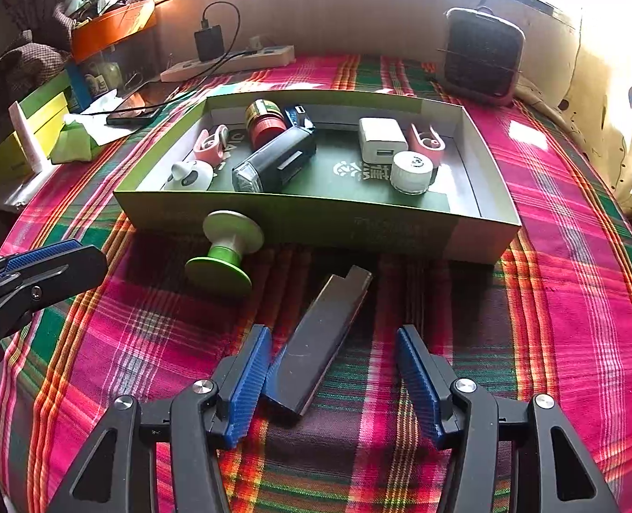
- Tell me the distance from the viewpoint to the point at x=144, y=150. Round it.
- I'd estimate 10 inches.
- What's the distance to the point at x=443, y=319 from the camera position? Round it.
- 5 inches or so.
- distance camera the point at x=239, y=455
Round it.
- It's roughly 4 inches from the lens.
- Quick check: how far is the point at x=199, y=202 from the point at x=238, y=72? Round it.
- About 15 inches apart.
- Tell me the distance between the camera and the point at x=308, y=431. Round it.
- Looks like 4 inches.
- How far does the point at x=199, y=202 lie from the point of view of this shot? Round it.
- Depth: 5 inches.
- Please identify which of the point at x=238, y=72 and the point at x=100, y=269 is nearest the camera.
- The point at x=100, y=269 is closer.
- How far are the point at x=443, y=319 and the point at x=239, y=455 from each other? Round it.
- ~4 inches
